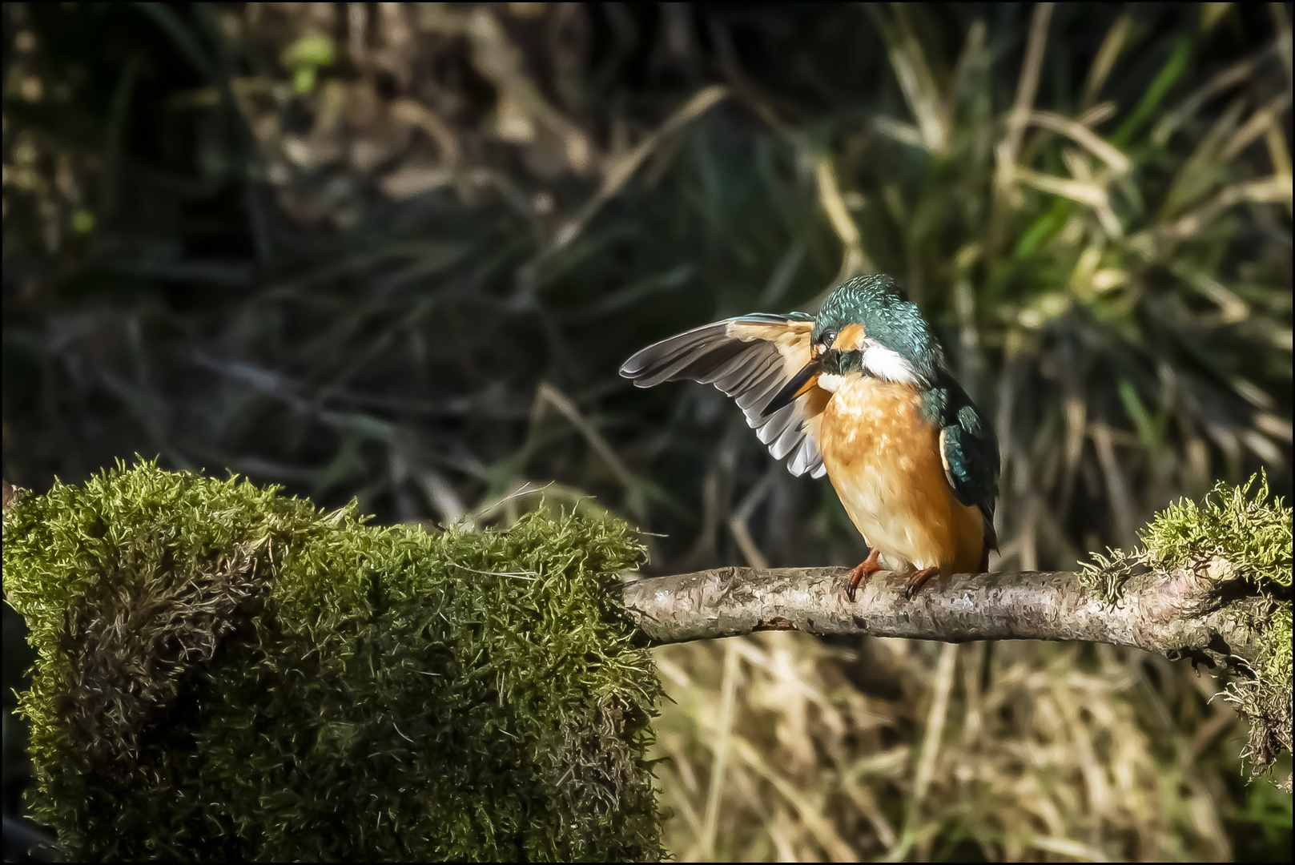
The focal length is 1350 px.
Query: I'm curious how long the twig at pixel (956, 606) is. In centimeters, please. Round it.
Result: My estimate is 18cm.
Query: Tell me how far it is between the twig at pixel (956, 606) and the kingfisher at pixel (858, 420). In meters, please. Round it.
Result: About 0.08m apart.
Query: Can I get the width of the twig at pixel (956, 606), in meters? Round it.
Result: About 0.02m across.
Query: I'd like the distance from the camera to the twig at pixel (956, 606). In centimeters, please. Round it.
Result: 39cm, roughly.
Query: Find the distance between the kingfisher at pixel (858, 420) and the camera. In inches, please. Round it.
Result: Approximately 17in.
